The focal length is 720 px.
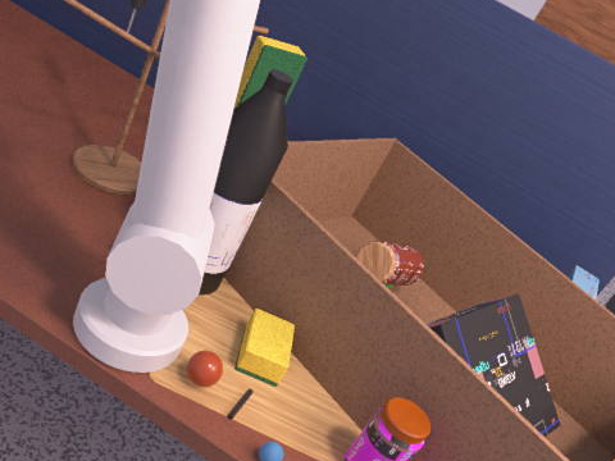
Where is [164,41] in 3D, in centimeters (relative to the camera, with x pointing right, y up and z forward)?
(-13.1, 17.2, 66.1)

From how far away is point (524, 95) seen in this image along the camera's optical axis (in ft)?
4.098

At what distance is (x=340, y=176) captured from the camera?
1.234 meters

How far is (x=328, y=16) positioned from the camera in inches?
51.44

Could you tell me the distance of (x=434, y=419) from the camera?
2.717 feet

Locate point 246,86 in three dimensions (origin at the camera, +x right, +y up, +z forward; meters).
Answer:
(-0.091, 0.214, 1.082)

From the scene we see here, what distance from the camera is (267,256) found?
0.969m

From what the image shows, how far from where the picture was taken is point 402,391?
852 millimetres

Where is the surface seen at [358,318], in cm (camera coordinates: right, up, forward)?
(6.1, -10.7, 88.3)

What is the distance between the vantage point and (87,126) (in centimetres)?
120.5

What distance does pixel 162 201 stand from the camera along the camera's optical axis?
715mm

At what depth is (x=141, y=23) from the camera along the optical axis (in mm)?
1429
